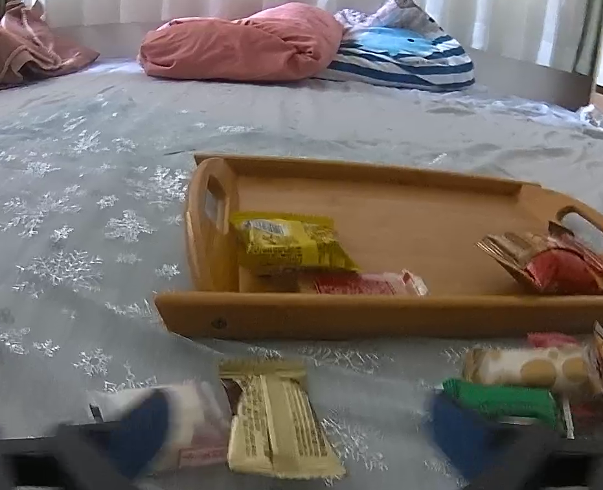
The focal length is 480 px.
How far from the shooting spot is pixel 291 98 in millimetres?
930

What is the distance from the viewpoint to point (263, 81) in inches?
44.02

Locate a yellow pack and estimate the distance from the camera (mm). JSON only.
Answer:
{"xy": [291, 243], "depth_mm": 287}

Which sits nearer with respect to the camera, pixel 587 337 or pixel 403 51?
pixel 587 337

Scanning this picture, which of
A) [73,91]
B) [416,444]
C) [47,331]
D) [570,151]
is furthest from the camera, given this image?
[73,91]

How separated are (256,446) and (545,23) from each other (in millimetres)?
1967

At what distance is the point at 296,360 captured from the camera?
225 mm

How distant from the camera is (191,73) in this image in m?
1.073

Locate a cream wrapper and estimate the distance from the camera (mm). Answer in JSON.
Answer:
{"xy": [278, 421], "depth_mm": 173}

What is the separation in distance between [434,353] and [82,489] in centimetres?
20.7

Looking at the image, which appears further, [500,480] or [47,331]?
[47,331]

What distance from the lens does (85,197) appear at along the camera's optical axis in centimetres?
37.4

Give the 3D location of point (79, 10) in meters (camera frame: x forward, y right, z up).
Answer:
(1.495, -0.808, 0.874)

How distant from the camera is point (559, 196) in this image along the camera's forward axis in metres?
0.445

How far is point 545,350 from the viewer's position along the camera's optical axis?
8.36 inches

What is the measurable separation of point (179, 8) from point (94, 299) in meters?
1.584

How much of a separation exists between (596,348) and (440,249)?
6.09 inches

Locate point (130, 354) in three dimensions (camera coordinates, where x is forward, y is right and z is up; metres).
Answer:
(0.217, -0.082, -0.051)

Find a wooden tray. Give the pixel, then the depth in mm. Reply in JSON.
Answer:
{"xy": [437, 317], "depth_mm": 250}

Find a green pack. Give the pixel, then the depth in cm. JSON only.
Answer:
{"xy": [502, 402], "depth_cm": 18.2}

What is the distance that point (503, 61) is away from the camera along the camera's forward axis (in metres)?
1.661

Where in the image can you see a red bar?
(359, 283)

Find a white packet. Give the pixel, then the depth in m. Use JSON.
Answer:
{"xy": [197, 415], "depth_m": 0.172}
